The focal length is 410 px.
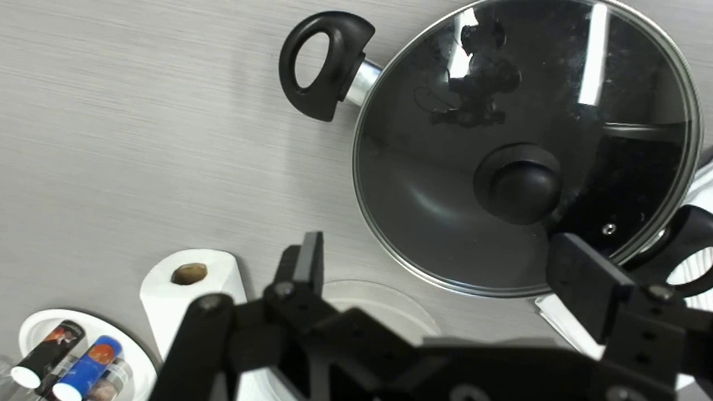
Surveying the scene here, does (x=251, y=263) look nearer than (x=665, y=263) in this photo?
No

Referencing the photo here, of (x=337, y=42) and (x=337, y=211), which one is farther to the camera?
(x=337, y=211)

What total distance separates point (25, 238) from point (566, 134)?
67.2 centimetres

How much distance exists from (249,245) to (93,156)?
0.21m

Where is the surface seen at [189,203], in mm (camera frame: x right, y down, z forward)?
(-204, 4, 501)

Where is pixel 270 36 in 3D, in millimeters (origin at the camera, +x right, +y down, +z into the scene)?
(-84, -159, 399)

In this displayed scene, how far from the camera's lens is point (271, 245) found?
514mm

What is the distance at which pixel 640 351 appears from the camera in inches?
3.42

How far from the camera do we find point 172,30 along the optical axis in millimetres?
407

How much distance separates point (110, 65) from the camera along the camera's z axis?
431 mm

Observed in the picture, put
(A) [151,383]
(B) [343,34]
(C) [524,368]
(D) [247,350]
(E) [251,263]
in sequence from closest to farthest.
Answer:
(C) [524,368] < (D) [247,350] < (B) [343,34] < (E) [251,263] < (A) [151,383]

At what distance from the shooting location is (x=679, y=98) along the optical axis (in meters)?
0.29

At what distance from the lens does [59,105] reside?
46.2cm

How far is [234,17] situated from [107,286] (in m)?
0.43

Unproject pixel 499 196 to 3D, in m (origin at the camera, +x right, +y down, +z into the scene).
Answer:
(0.096, -0.003, 0.278)

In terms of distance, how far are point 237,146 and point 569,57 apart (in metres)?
0.33

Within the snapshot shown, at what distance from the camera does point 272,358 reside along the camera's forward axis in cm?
11.4

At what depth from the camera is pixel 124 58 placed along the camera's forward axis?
0.42 m

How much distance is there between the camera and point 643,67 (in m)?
0.29

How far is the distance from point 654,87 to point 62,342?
0.76m

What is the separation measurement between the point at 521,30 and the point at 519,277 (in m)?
0.21

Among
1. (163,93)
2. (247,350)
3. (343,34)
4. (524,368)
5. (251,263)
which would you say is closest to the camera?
(524,368)
